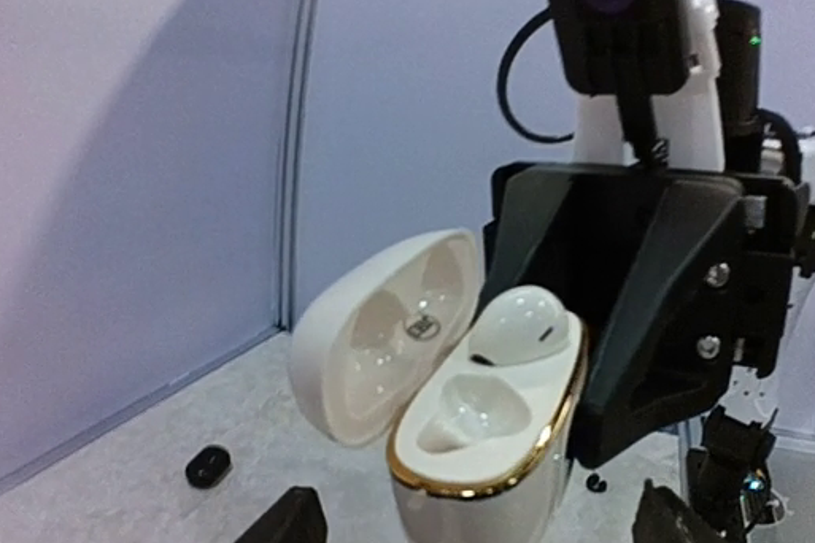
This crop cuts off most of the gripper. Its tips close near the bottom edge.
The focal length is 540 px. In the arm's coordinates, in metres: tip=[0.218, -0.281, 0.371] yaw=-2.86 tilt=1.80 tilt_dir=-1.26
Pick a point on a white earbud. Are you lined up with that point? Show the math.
White earbud: at (521, 327)
Spot straight below the gripper: (478, 520)
Gap right in the image ≈ 0.001 m
Gap up in the image ≈ 0.000 m
Image right, in the arm's axes = (cos(yaw), sin(yaw)) = (cos(-2.86), sin(-2.86)) = (-0.961, -0.278)
Image up, in the arm's axes = (-sin(yaw), cos(yaw)) = (0.278, -0.961)
Move = gap right × image right + gap up × image up = 0.001 × (-0.961, -0.278) + 0.000 × (0.278, -0.961) = (-0.001, 0.000) m
Target = tip + move = (0.218, -0.281) + (-0.001, 0.000) = (0.217, -0.281) m
Length of the move = √((-0.001)² + 0.000²) = 0.001 m
Lined up (within 0.02 m)? 0.001 < 0.02, so yes
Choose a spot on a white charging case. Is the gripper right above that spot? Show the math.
White charging case: at (383, 362)
Spot straight below the gripper: (478, 520)
Gap right in the image ≈ -0.018 m
Gap up in the image ≈ -0.013 m, ignoring height (the point only appears above the landing spot because of the viewpoint)
Image right, in the arm's axes = (cos(yaw), sin(yaw)) = (cos(-2.86), sin(-2.86)) = (-0.961, -0.278)
Image up, in the arm's axes = (-sin(yaw), cos(yaw)) = (0.278, -0.961)
Move = gap right × image right + gap up × image up = -0.018 × (-0.961, -0.278) + (-0.013) × (0.278, -0.961) = (0.014, 0.017) m
Target = tip + move = (0.218, -0.281) + (0.014, 0.017) = (0.232, -0.264) m
Length of the move = √(0.014² + 0.017²) = 0.022 m
Lined up (within 0.02 m)? 0.022 ≥ 0.02, so no
